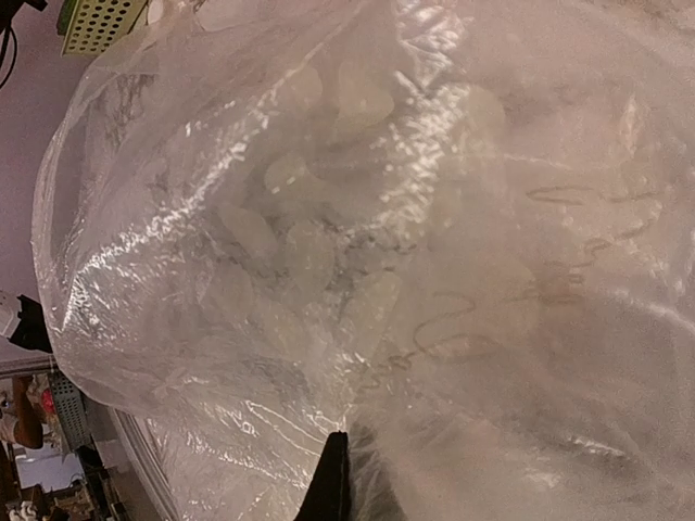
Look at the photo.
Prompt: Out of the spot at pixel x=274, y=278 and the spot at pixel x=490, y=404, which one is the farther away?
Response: The spot at pixel x=274, y=278

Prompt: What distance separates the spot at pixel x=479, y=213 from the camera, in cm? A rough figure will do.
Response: About 10 cm

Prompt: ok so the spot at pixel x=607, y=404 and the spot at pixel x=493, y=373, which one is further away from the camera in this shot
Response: The spot at pixel x=493, y=373

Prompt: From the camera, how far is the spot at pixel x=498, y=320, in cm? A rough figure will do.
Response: About 10 cm

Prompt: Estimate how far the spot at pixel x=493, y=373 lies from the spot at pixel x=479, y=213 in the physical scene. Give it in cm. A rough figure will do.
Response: About 5 cm

